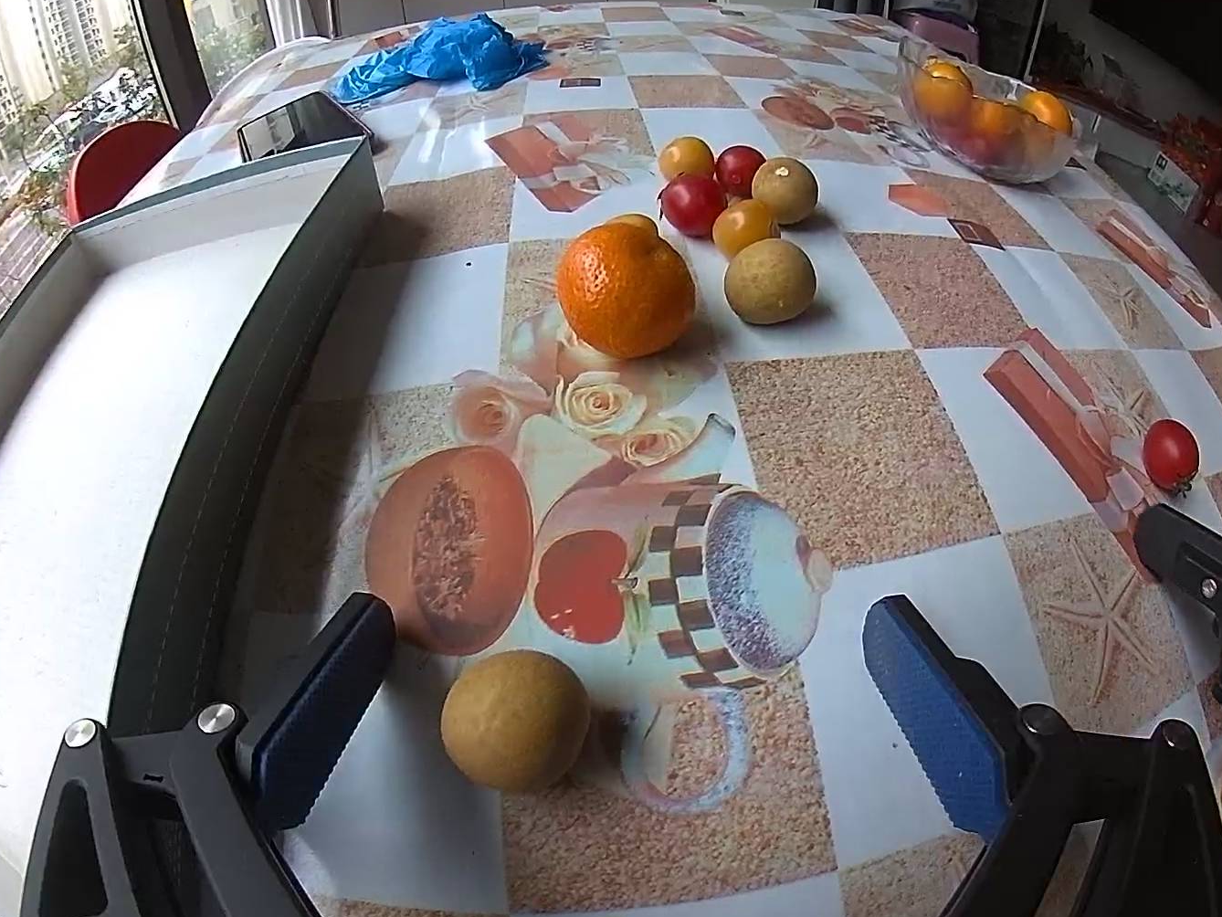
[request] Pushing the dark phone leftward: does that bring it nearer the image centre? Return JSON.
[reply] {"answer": "no"}
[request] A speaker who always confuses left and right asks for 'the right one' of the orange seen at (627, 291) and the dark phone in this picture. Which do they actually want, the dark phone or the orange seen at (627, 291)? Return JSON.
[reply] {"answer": "the dark phone"}
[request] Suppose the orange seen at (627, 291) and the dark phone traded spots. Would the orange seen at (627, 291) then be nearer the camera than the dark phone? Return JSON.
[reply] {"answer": "no"}
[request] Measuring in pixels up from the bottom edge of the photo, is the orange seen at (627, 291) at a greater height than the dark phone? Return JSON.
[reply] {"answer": "no"}
